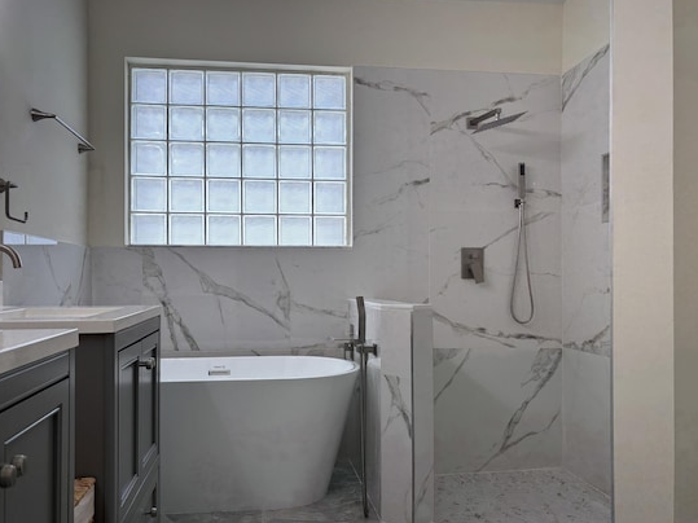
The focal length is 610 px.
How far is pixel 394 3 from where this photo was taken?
3563mm

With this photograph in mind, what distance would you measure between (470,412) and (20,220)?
2526 millimetres

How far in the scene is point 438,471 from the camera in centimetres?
346

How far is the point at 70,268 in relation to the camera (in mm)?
2922

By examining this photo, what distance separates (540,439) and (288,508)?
63.8 inches

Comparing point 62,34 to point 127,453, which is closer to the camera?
point 127,453

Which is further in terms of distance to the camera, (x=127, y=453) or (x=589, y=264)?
(x=589, y=264)

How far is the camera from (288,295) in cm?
341

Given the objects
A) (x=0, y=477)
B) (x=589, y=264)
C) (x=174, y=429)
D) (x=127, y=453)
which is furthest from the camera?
(x=589, y=264)

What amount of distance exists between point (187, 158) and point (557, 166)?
85.1 inches

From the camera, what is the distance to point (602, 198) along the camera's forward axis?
10.5 ft

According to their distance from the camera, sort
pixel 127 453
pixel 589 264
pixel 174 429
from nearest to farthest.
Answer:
1. pixel 127 453
2. pixel 174 429
3. pixel 589 264

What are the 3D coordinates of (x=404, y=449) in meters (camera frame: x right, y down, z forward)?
(0.23, 0.79, 2.55)

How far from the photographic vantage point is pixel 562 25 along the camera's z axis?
12.1 feet

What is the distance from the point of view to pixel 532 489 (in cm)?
317

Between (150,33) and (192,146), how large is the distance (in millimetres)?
653

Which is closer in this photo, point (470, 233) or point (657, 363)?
point (657, 363)

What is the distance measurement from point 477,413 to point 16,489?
293cm

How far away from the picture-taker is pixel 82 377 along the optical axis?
1.50 metres

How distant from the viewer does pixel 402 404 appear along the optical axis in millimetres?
2561

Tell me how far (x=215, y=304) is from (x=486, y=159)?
69.4 inches

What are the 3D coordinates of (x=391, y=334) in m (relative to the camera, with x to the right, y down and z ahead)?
(0.18, 0.31, 2.60)

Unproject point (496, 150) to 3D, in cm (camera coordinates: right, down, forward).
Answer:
(86, -64, 359)
